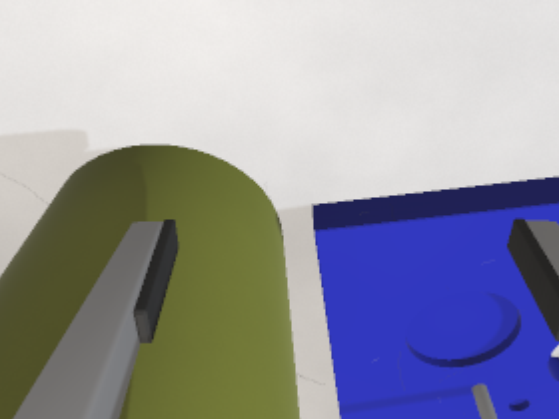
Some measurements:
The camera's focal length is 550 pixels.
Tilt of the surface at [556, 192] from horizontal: 89°
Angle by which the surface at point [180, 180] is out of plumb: 3°
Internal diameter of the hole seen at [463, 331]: 4.4 centimetres
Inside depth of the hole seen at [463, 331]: 0.4 centimetres
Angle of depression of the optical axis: 52°
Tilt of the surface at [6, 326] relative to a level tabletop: 87°
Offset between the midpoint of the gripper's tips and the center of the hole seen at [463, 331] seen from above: 11.0 centimetres
